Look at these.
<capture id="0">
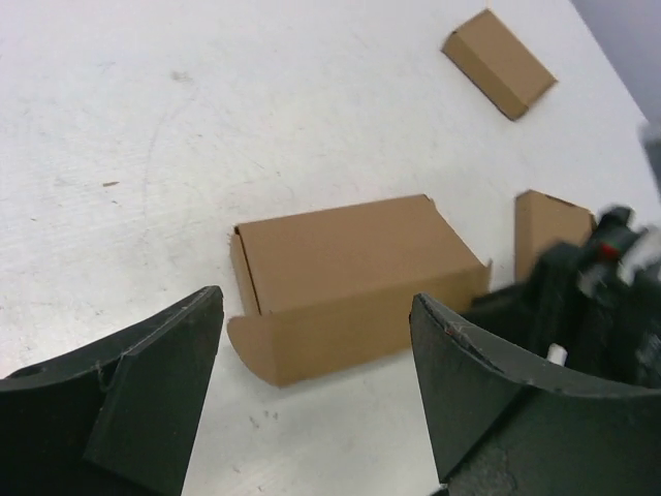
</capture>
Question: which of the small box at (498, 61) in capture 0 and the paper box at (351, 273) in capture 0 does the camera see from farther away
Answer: small box

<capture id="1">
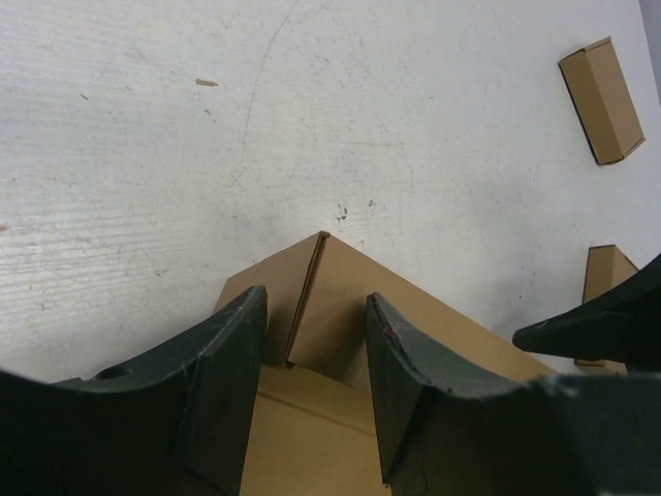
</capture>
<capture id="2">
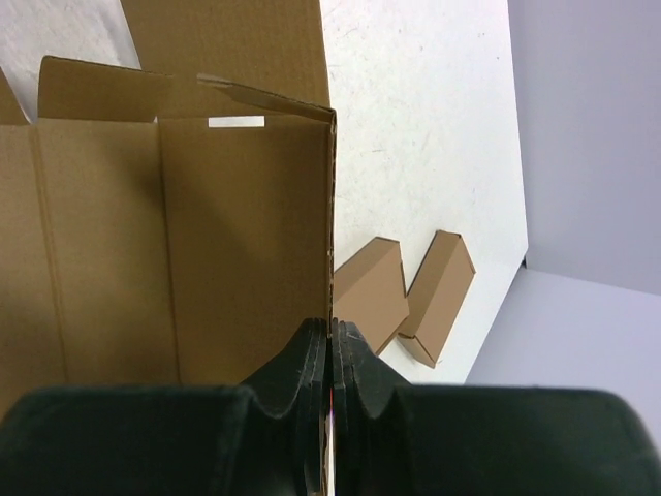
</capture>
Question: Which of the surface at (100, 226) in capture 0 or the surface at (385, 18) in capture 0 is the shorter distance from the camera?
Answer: surface at (100, 226) in capture 0

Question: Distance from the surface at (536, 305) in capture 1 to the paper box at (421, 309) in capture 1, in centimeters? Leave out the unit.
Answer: 25.3

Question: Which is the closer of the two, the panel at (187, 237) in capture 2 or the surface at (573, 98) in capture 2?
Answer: panel at (187, 237) in capture 2

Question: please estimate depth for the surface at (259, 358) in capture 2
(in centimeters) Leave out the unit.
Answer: 19.0

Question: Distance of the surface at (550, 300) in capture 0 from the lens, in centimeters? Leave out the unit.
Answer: 24.4

